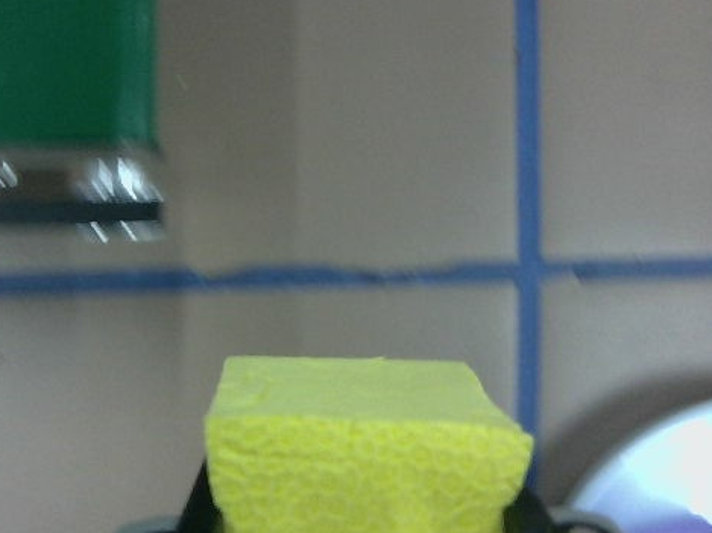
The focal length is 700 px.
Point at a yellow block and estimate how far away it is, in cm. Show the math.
Position in the image: (363, 471)
Edges: (208, 470), (526, 470)
Apparent size = 526 − 208 = 318 px
Physical size ≈ 5.5 cm
Distance from the camera = focal length × physical size / apparent size = 700 × 5.5 / 318 = 12.1 cm
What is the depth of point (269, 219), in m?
0.300
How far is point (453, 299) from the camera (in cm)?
30.6
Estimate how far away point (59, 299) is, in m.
0.292
